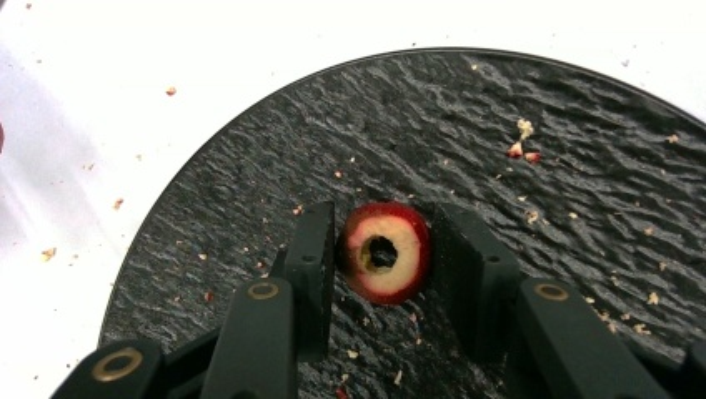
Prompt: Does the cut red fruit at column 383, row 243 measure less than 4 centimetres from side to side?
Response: yes

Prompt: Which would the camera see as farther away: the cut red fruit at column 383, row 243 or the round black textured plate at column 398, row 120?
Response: round black textured plate

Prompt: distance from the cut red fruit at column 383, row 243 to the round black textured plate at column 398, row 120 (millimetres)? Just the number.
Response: 44

